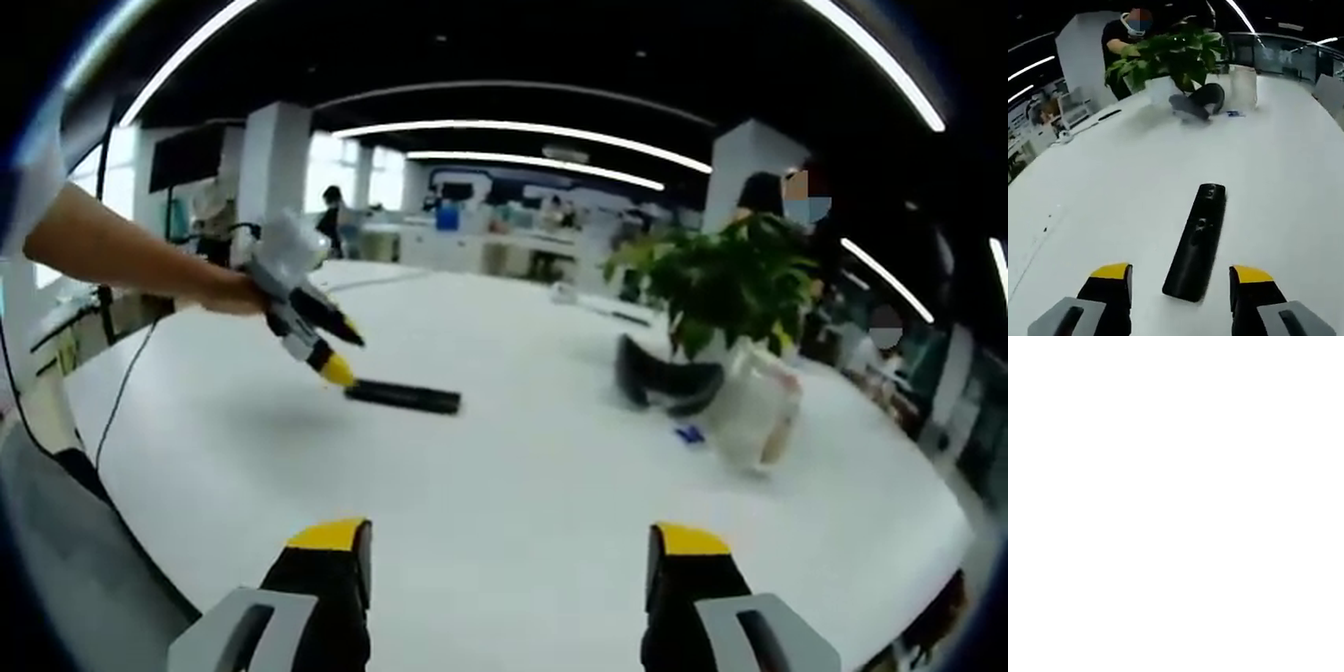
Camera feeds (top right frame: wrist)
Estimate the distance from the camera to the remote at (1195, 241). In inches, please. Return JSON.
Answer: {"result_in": 6.6}
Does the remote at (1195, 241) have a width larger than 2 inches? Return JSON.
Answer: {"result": false}
